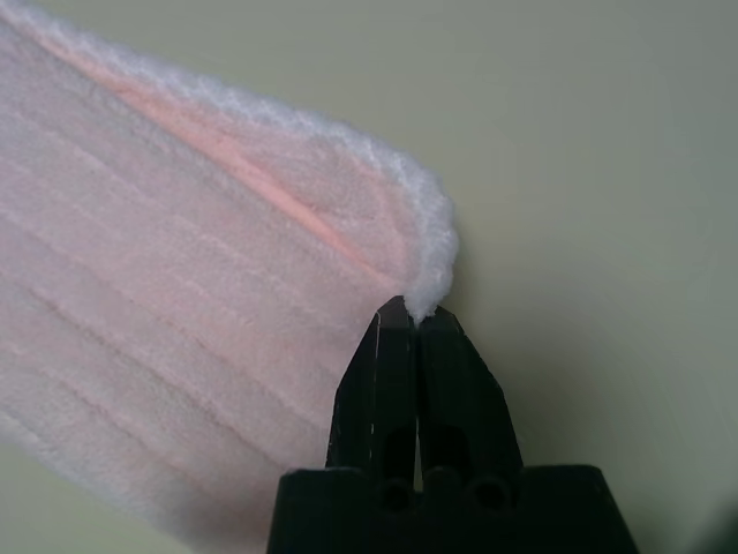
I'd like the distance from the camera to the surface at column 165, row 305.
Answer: 5.1 inches, roughly.
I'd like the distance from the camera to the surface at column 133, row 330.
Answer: 5.0 inches, roughly.
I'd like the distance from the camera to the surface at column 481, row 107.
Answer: 6.5 inches, roughly.
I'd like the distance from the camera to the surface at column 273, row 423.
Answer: 4.7 inches, roughly.
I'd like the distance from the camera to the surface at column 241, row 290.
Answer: 5.1 inches, roughly.
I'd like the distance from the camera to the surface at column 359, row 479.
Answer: 2.6 inches, roughly.
